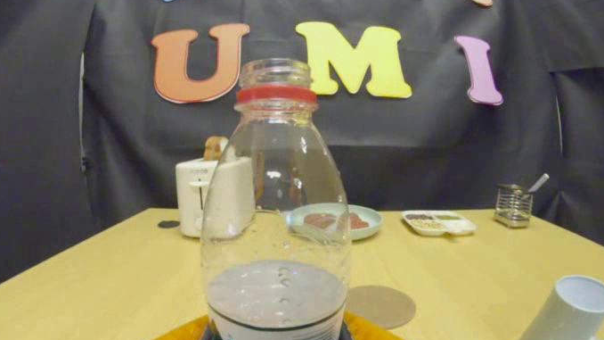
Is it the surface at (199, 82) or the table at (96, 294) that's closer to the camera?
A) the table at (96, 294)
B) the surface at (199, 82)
A
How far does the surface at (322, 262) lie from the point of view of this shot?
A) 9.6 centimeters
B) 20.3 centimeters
A
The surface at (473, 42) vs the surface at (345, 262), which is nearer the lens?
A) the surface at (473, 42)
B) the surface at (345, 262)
B
